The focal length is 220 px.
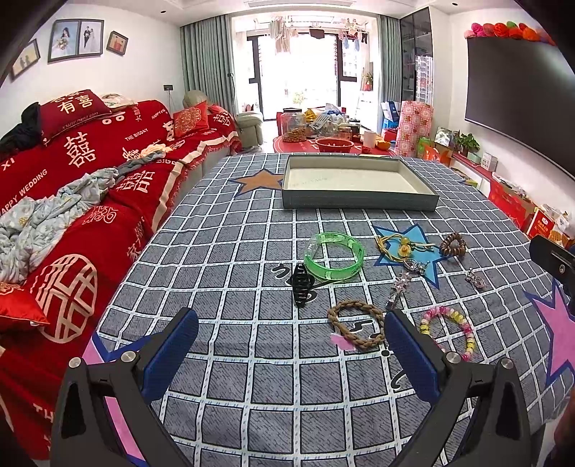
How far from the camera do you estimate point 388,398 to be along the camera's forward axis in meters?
0.136

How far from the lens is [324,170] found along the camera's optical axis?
50.6cm

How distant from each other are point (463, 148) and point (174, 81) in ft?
12.656

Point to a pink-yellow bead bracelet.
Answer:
(449, 332)

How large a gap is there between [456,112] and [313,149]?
7.568ft

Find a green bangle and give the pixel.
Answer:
(334, 259)

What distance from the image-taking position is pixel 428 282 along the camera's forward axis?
23.0 centimetres

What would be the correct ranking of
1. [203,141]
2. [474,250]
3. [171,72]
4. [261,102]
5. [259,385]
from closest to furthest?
1. [259,385]
2. [474,250]
3. [203,141]
4. [171,72]
5. [261,102]

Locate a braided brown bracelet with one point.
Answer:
(356,325)

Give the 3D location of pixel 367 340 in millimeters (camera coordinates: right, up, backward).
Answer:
(68, -84, -176)

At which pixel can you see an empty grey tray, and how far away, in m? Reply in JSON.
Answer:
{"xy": [359, 203], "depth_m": 0.356}

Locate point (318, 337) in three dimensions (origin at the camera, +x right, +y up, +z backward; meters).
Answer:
(0.026, -0.084, -0.190)

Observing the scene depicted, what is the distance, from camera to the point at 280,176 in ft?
1.611

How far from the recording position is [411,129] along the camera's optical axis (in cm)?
213.5

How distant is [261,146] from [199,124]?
1.054m

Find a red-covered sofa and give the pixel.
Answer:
(72, 172)

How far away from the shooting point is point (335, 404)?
139 mm

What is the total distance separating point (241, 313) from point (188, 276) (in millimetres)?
96

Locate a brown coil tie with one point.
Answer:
(454, 245)

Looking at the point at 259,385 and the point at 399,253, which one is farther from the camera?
the point at 399,253

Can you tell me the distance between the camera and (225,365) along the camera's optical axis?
0.555 feet

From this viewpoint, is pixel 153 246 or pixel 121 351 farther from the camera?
pixel 153 246

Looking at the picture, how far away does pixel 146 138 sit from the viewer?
57.17 inches
